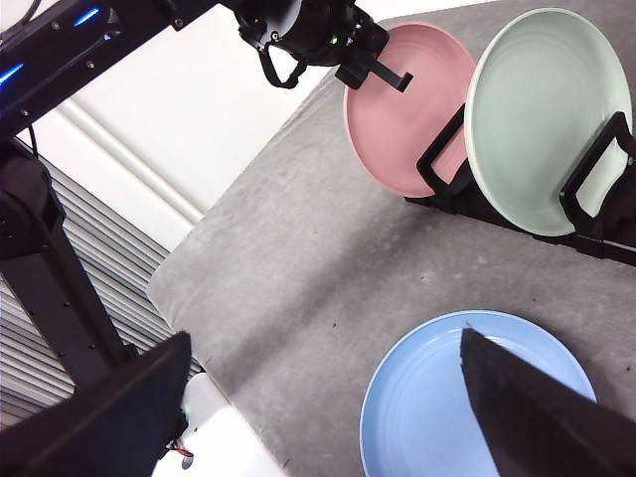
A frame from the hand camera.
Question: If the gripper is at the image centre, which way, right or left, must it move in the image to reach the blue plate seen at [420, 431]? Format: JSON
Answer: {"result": "right"}

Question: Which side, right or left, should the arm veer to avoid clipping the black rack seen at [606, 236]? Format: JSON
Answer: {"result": "left"}

